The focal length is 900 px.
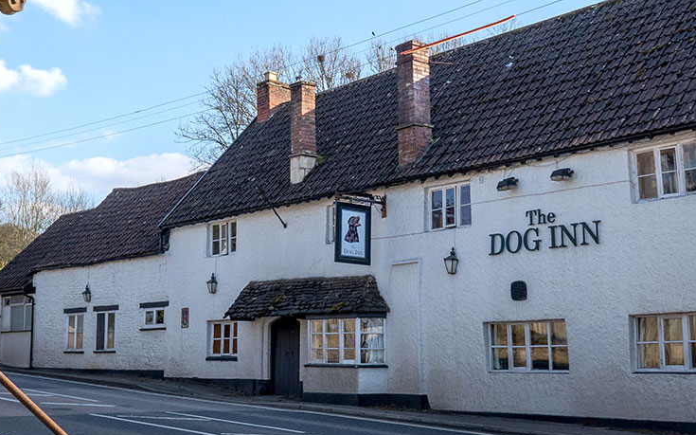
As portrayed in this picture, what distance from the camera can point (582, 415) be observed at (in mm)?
18193

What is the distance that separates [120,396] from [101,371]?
9.93 meters

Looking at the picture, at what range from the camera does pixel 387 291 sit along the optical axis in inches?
892

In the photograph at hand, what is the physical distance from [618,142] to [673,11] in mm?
4252

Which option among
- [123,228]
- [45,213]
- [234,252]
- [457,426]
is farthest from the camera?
[45,213]

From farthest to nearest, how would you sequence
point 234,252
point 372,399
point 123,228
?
point 123,228 → point 234,252 → point 372,399

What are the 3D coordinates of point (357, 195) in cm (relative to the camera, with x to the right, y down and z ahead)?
(24, -56, 2277)

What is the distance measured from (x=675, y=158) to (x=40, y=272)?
26.8 meters

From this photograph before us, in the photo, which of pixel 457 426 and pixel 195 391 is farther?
pixel 195 391

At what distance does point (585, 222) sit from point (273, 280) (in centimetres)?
1039

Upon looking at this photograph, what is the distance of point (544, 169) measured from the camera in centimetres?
1931

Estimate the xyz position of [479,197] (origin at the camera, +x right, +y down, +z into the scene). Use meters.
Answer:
(3.00, -0.46, 20.62)

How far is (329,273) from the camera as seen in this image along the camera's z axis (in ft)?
79.7

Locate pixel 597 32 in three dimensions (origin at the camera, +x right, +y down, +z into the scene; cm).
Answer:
(596, -442, 2150)

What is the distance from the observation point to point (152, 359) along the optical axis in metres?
30.6

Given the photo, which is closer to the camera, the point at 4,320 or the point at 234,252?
the point at 234,252

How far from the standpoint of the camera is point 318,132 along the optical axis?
27581 millimetres

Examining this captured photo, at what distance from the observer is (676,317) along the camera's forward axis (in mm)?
17103

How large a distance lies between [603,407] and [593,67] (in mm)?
7548

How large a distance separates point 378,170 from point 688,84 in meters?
8.38

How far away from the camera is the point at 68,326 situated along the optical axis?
34.8 meters

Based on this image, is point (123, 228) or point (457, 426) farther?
point (123, 228)

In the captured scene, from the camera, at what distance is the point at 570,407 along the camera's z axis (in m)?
18.5
